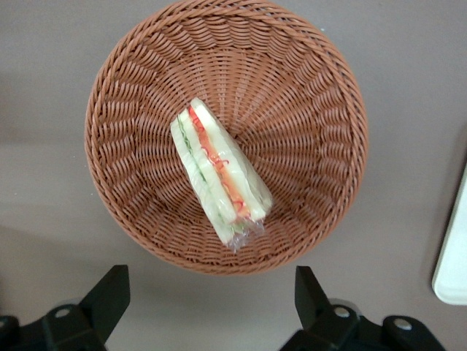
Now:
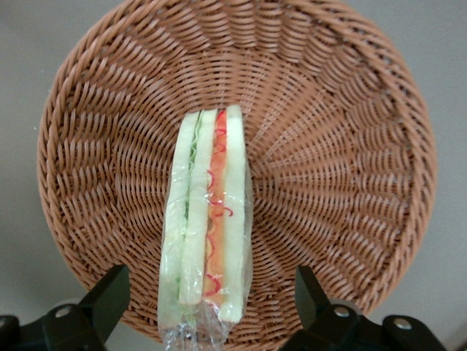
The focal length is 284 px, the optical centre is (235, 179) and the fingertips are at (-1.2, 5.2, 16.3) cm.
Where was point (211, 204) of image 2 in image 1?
[214, 164]
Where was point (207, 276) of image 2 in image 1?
[233, 203]
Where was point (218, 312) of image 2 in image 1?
[251, 217]
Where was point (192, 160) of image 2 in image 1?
[189, 147]
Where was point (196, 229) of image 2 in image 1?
[213, 182]
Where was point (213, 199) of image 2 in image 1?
[213, 160]
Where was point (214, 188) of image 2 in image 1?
[210, 154]
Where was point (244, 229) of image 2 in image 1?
[240, 165]
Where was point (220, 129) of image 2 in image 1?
[195, 119]
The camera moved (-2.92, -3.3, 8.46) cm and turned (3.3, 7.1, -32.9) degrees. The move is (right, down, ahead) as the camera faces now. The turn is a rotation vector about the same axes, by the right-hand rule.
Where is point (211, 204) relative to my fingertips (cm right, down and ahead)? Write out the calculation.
Same point in image 1: (214, 164)
Lens distortion: small
With the camera's turn undone = (214, 164) rotated by (-3.3, -7.1, 32.9) degrees = (187, 160)
Shift in y = 160 - 204 = -44 px
Pixels from centre = 160 - 179 = -19 px
Depth = (focal length · move down - pixels from centre · move ahead) / shift = (284 · (-3.3) - (-19) · 8.46) / (-44) = (-937.2 - (-160.74)) / (-44) = -776.46 / (-44) = 17.6 cm
Right of the camera = (x - centre x) · depth / focal length = (211 - 235) · 17.6 / 284 = -1.5 cm
Down from the camera = (y - centre y) · depth / focal length = (204 - 179) · 17.6 / 284 = 1.5 cm
From the fingertips = (right, down, depth) - fingertips = (-1.5, 1.5, 17.6) - (-1.2, 5.2, 16.3) = (-0.3, -3.7, 1.3) cm
Between the fingers? no
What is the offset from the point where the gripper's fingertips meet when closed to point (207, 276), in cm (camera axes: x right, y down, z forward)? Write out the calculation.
Same point in image 1: (233, 203)
Lens distortion: small
With the camera's turn undone = (233, 203) rotated by (-3.3, -7.1, 32.9) degrees = (182, 204)
Shift in y = 204 - 276 = -72 px
Pixels from centre = 204 - 179 = 25 px
Depth = (focal length · move down - pixels from centre · move ahead) / shift = (284 · (-3.3) - 25 · 8.46) / (-72) = (-937.2 - 211.5) / (-72) = -1148.7 / (-72) = 16.0 cm
Right of the camera = (x - centre x) · depth / focal length = (207 - 235) · 16.0 / 284 = -1.6 cm
Down from the camera = (y - centre y) · depth / focal length = (276 - 179) · 16.0 / 284 = 5.5 cm
From the fingertips = (right, down, depth) - fingertips = (-1.6, 5.5, 16.0) - (-1.2, 5.2, 16.3) = (-0.4, 0.3, -0.3) cm
Between the fingers? yes
